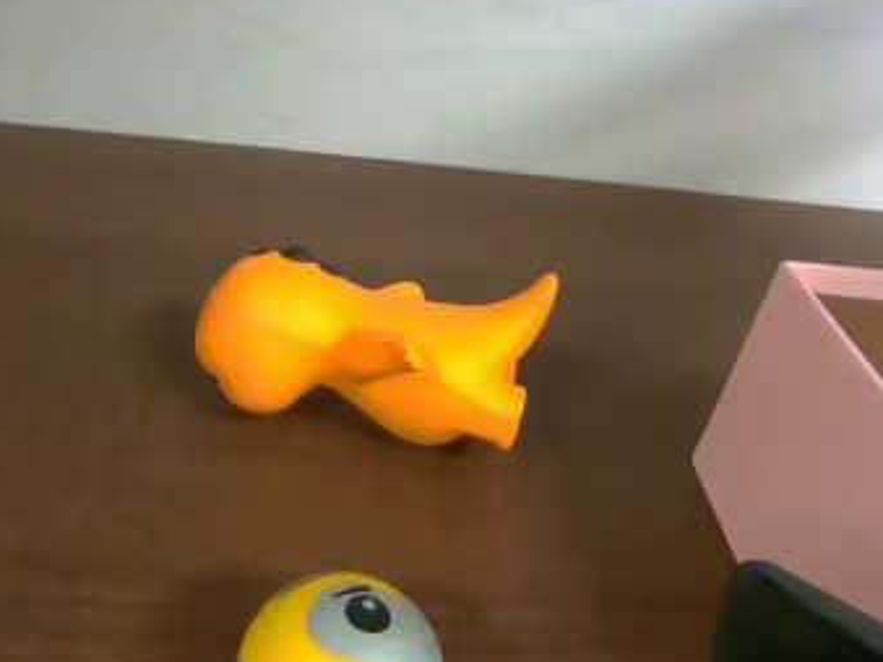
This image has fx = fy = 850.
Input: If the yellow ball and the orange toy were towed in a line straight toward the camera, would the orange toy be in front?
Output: no
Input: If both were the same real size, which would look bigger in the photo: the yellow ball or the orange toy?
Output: the yellow ball
